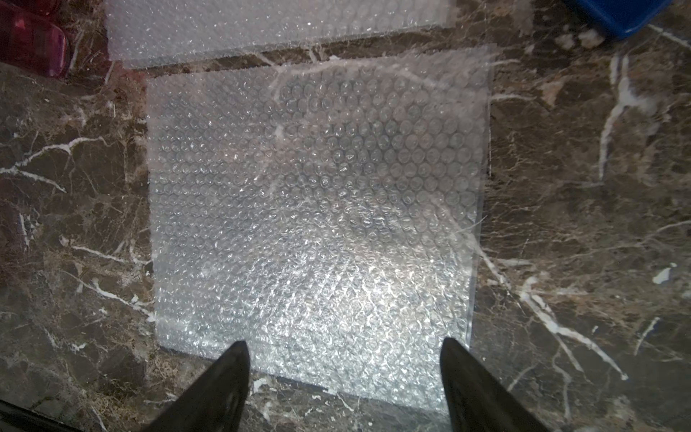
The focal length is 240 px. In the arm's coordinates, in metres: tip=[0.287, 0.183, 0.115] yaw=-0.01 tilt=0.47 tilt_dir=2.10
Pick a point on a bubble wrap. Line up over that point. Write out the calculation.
Bubble wrap: at (317, 173)
Spot straight below the gripper: (379, 273)
Offset right in the image ≈ -0.052 m
Offset up in the image ≈ 0.076 m
Image right, in the arm's axes = (cos(yaw), sin(yaw)) = (cos(-0.01), sin(-0.01)) = (1.000, -0.010)
Image up, in the arm's axes = (-sin(yaw), cos(yaw)) = (0.010, 1.000)
Move = offset right × image right + offset up × image up = -0.052 × (1.000, -0.010) + 0.076 × (0.010, 1.000) = (-0.051, 0.077) m
New position = tip + move = (0.287, 0.183) + (-0.051, 0.077) = (0.236, 0.260) m
Distance to move = √((-0.051)² + 0.077²) = 0.092 m
Lined up already (within 0.02 m)? 0.092 ≥ 0.02, so no
